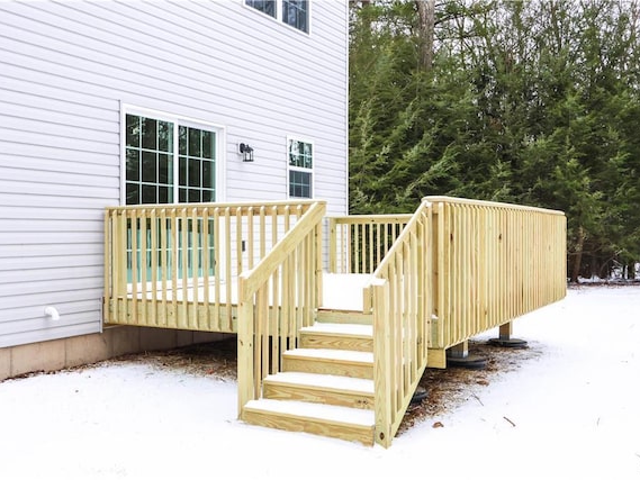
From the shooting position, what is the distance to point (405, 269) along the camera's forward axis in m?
4.05

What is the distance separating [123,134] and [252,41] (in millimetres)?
2543

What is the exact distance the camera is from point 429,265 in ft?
14.5

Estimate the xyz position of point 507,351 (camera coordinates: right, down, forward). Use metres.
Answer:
(2.09, 1.24, 6.92)

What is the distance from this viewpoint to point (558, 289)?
7.69 meters

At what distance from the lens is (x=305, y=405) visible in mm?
4141

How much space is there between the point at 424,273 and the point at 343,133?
596cm

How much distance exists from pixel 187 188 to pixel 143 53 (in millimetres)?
1485

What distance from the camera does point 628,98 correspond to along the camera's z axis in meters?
14.2

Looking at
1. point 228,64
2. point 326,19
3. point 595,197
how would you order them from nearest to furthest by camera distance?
point 228,64 < point 326,19 < point 595,197

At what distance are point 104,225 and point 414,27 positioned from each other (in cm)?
1267

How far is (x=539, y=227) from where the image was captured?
22.6 feet

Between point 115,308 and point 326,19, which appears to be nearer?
point 115,308

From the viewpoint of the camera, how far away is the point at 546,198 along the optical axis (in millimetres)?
14814

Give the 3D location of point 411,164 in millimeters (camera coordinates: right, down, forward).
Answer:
(2094, -1731, 14315)

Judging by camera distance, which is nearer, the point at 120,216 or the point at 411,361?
the point at 411,361

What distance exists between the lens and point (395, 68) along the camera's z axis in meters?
15.5

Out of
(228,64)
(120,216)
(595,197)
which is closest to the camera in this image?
(120,216)

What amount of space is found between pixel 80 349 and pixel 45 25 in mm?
2943

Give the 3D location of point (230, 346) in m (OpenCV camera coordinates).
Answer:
(-1.04, 1.24, 7.24)

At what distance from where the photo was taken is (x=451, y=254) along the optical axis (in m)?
4.54

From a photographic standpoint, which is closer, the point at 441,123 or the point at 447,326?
the point at 447,326

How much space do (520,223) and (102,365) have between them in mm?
4268
